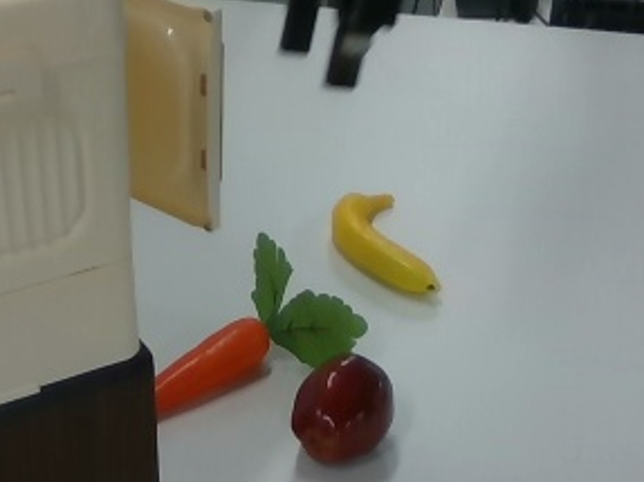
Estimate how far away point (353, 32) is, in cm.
85.1
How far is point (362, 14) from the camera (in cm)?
82.9
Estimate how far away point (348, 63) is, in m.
0.863
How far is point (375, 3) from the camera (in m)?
0.856
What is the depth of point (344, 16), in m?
0.848
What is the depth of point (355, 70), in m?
0.866
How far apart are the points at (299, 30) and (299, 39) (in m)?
0.006
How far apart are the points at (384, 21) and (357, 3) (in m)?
0.020
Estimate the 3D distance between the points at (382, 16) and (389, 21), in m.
0.005
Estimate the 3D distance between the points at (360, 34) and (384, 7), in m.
0.023
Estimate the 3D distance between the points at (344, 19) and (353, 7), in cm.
1.2
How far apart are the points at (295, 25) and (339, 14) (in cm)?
8.4
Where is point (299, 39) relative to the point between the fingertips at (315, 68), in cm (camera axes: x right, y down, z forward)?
-0.8, -2.6, 2.7
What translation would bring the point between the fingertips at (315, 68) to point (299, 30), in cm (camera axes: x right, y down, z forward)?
-0.8, -3.1, 2.4
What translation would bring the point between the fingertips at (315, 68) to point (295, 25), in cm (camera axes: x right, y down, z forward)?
-1.1, -3.4, 2.1
